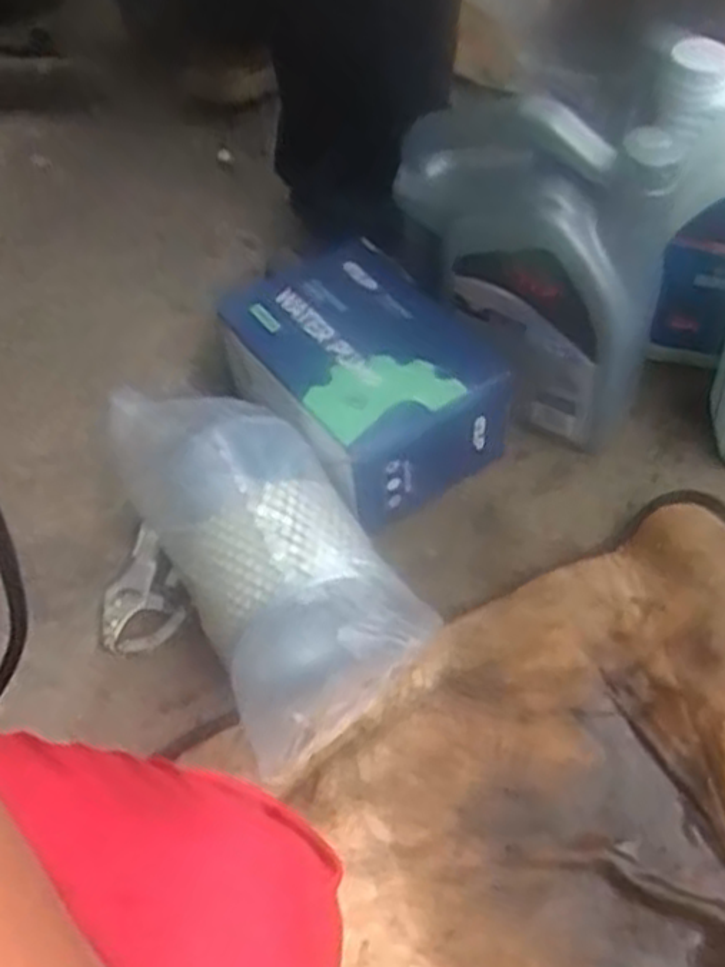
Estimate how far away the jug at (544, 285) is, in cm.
88.1
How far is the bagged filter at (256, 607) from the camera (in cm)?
77.7
